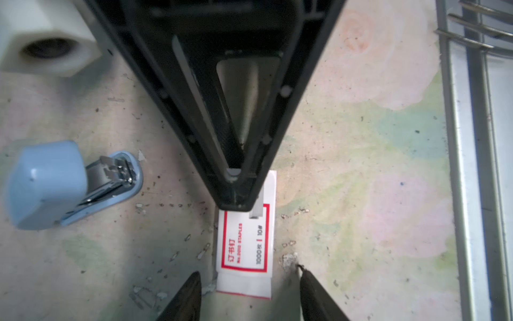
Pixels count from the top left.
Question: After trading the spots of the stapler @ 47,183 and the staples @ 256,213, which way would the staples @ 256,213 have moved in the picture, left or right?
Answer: Left.

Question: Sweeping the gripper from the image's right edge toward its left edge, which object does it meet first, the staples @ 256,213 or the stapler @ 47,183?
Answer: The staples.

